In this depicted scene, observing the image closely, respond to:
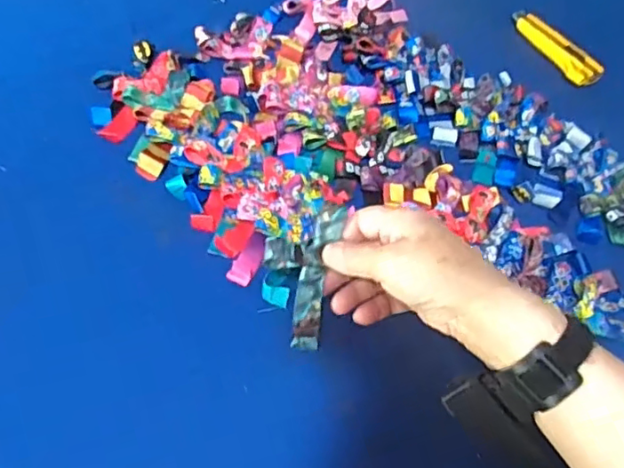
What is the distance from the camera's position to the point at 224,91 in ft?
2.178

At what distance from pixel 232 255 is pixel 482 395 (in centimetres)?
25.3

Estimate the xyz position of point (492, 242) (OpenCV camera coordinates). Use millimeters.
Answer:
(168, 10, 549)

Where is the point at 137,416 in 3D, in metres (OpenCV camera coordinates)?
(-0.143, 0.150, 0.454)

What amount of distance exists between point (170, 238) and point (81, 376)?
0.147 meters

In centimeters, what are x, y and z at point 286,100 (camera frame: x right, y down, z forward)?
(-2.8, -14.1, 64.6)

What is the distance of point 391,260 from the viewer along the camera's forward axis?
0.395 meters

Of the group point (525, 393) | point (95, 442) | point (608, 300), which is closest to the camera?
point (525, 393)

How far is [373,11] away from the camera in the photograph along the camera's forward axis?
2.514 ft

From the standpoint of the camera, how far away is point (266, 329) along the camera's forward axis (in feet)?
1.613

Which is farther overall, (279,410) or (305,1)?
(305,1)

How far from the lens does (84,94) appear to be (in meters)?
0.641

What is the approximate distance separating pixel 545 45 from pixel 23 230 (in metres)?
0.628

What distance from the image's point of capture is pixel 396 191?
1.867 ft

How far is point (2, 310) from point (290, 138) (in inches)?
12.57

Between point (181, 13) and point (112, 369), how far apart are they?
483mm

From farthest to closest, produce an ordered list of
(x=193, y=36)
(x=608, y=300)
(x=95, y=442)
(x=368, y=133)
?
(x=193, y=36), (x=368, y=133), (x=608, y=300), (x=95, y=442)

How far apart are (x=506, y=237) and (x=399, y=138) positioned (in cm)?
16.1

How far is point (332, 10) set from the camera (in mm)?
770

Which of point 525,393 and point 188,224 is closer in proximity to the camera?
point 525,393

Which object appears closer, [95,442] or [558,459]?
[558,459]

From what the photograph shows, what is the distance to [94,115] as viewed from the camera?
61.6 cm

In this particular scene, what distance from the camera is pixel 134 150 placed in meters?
0.594
